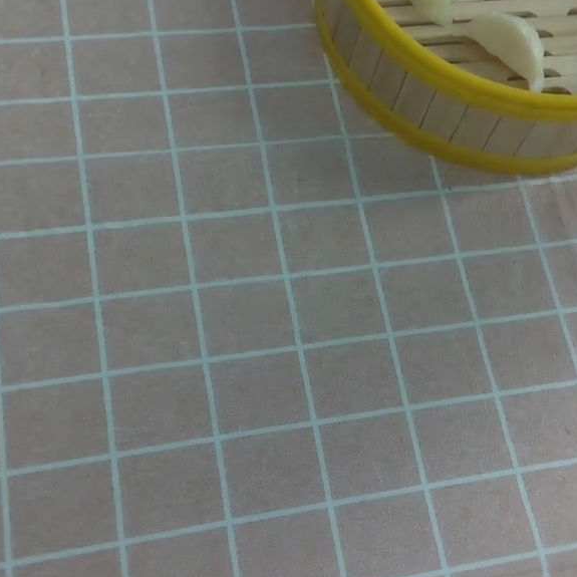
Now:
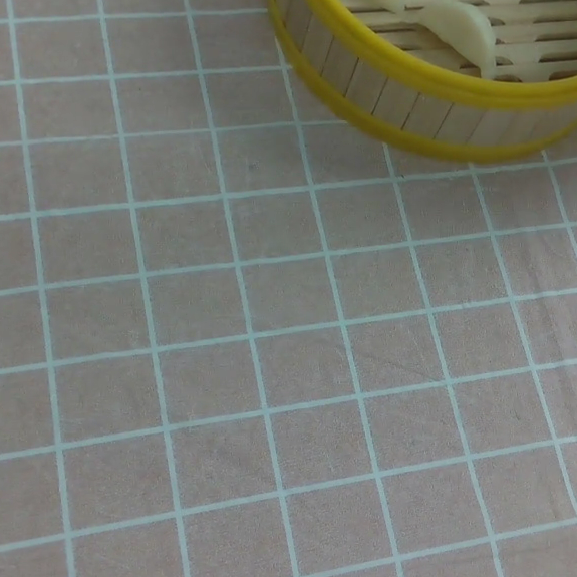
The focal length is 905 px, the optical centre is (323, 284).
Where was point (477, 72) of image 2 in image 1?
[525, 84]
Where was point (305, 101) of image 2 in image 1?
[353, 115]
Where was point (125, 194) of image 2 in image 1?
[177, 207]
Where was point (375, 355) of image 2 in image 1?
[423, 367]
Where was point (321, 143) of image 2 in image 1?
[369, 156]
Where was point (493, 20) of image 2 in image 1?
[541, 32]
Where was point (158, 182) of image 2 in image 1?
[208, 195]
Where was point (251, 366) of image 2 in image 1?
[300, 378]
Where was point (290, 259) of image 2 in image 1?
[338, 271]
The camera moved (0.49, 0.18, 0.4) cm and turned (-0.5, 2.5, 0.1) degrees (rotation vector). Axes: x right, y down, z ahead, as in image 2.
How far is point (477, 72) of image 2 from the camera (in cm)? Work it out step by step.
In image 1: (525, 84)
Lens distortion: small
Corrected for the turn = (525, 84) rotated by (0.5, -2.5, -0.1) degrees = (484, 77)
Disparity in x = 484 - 477 = 7 px, too small to triangulate
Estimated depth ~ 52.4 cm
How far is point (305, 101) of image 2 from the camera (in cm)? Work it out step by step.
In image 1: (353, 115)
Lens distortion: small
Corrected for the turn = (353, 115) rotated by (0.5, -2.5, -0.1) degrees = (313, 107)
Disparity in x = 313 - 305 = 8 px, too small to triangulate
Estimated depth ~ 53.0 cm
